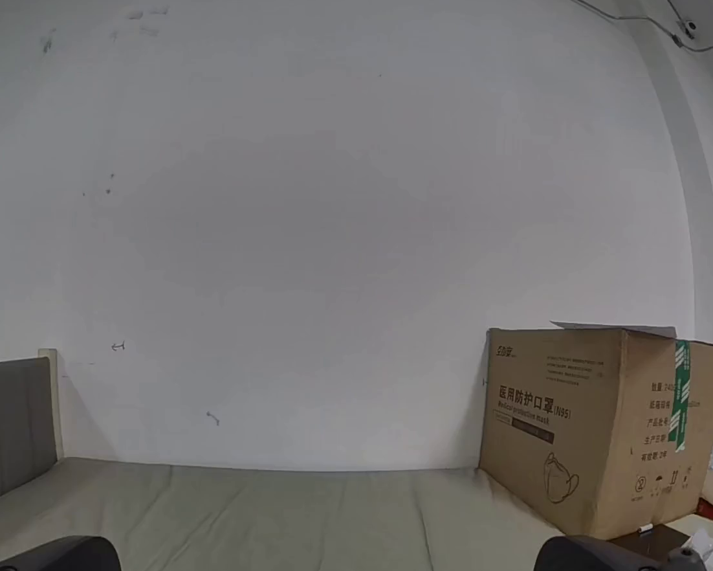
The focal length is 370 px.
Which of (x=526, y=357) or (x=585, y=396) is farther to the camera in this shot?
(x=526, y=357)

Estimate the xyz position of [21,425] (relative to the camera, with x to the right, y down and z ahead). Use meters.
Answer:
(-0.977, 0.347, 0.711)

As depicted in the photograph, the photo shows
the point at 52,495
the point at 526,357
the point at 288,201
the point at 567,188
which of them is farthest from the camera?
the point at 567,188

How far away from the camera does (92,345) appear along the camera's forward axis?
101.6 centimetres

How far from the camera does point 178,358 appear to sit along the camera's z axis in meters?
1.07

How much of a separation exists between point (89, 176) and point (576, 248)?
188.4cm

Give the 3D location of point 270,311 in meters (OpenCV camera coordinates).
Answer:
(-0.271, 0.078, 1.139)

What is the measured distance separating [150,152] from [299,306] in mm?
781

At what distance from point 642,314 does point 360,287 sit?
132.7 centimetres

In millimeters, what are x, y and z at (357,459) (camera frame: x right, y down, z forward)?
(9, 568, 1117)

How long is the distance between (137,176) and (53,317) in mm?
579

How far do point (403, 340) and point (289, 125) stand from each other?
2.776 feet

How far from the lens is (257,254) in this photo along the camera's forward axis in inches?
45.61

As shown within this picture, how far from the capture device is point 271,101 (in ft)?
4.08

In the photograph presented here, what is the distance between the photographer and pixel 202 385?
1.07 m

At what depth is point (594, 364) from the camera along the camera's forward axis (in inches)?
28.82

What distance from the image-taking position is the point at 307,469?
3.552ft

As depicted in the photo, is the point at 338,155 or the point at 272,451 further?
the point at 338,155

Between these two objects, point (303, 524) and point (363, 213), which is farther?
point (363, 213)

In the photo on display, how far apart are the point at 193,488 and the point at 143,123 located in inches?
49.89

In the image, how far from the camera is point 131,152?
3.724ft

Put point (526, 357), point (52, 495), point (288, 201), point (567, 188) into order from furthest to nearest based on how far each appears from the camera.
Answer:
point (567, 188), point (288, 201), point (526, 357), point (52, 495)

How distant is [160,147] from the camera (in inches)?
45.48
